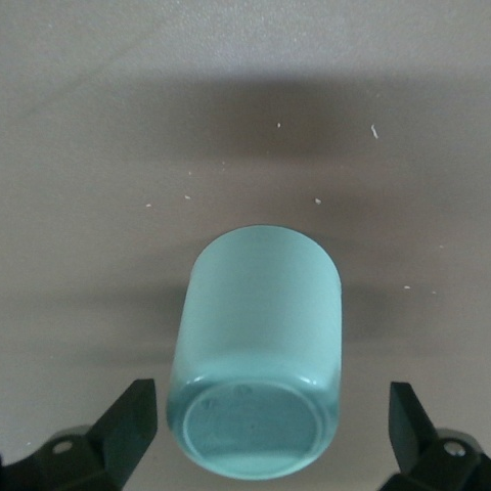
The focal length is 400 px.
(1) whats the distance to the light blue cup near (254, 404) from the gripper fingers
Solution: 1.8 inches
